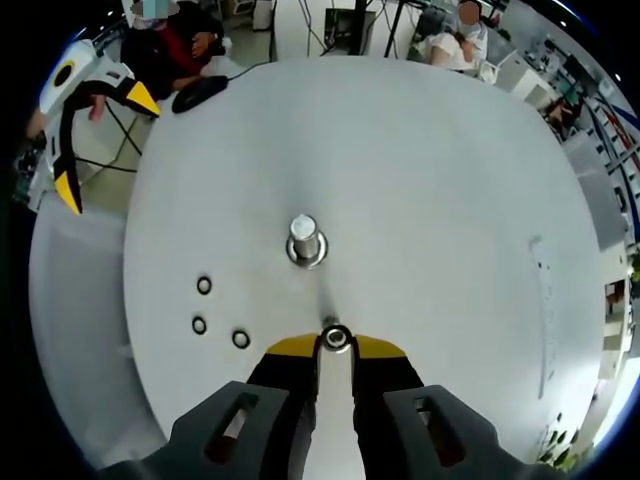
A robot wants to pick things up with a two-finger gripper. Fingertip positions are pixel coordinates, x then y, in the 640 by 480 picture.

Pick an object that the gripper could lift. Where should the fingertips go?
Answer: [[280, 241], [332, 242]]

